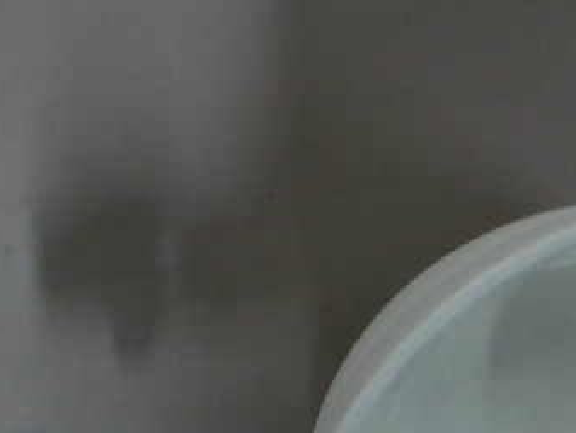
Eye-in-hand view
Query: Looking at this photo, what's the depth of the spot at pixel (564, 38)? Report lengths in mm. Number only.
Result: 204
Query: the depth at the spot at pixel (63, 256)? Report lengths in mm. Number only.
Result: 198
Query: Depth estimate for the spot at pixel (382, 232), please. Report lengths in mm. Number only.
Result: 207
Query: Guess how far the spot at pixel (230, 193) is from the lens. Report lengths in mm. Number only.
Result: 200
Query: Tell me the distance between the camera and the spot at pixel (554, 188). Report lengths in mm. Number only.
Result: 211
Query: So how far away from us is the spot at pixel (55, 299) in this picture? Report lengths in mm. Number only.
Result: 200
